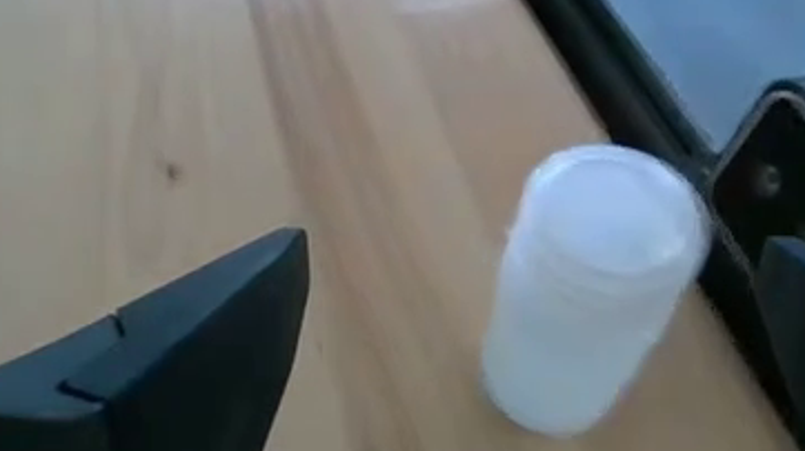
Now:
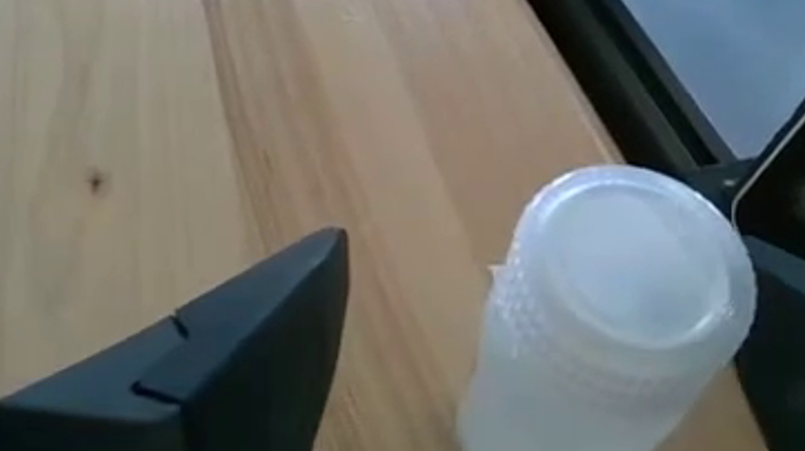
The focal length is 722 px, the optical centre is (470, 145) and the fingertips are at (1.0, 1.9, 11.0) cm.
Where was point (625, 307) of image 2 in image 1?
[607, 244]
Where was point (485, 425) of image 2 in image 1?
[503, 357]
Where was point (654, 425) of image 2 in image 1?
[637, 335]
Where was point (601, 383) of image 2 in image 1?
[591, 301]
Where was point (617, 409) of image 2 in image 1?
[603, 324]
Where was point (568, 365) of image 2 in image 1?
[566, 290]
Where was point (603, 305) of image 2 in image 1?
[590, 243]
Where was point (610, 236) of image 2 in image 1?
[595, 195]
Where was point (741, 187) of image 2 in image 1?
[714, 170]
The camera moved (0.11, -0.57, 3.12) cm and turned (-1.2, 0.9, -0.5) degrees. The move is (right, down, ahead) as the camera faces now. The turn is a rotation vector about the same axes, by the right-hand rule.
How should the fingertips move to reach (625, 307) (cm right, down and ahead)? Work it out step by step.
In image 1: (607, 244)
Lens distortion: small
Without the rotation = (607, 244) rotated by (1.2, -0.9, 0.5) degrees = (594, 230)
Parallax in y = 230 - 307 = -77 px
Pixels from centre = 230 - 145 = 85 px
Depth = (focal length * move down - pixels from centre * move ahead) / parallax = (722 * (-0.57) - 85 * 3.12) / (-77) = (-411.54 - 265.2) / (-77) = -676.74 / (-77) = 8.8 cm
Right of the camera = (x - centre x) * depth / focal length = (625 - 470) * 8.8 / 722 = 1.9 cm
Down from the camera = (y - centre y) * depth / focal length = (307 - 145) * 8.8 / 722 = 2.0 cm
From the fingertips = (right, down, depth) - fingertips = (1.9, 2.0, 8.8) - (1.0, 1.9, 11.0) = (0.9, 0.1, -2.2) cm
Between the fingers? yes
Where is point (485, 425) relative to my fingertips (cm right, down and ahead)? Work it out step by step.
In image 1: (503, 357)
Lens distortion: small
Without the rotation = (503, 357) rotated by (1.2, -0.9, 0.5) degrees = (490, 341)
Parallax in y = 341 - 425 = -84 px
Pixels from centre = 341 - 145 = 196 px
Depth = (focal length * move down - pixels from centre * move ahead) / parallax = (722 * (-0.57) - 196 * 3.12) / (-84) = (-411.54 - 611.52) / (-84) = -1023.06 / (-84) = 12.2 cm
Right of the camera = (x - centre x) * depth / focal length = (485 - 470) * 12.2 / 722 = 0.3 cm
Down from the camera = (y - centre y) * depth / focal length = (425 - 145) * 12.2 / 722 = 4.7 cm
From the fingertips = (right, down, depth) - fingertips = (0.3, 4.7, 12.2) - (1.0, 1.9, 11.0) = (-0.7, 2.8, 1.2) cm
Between the fingers? no
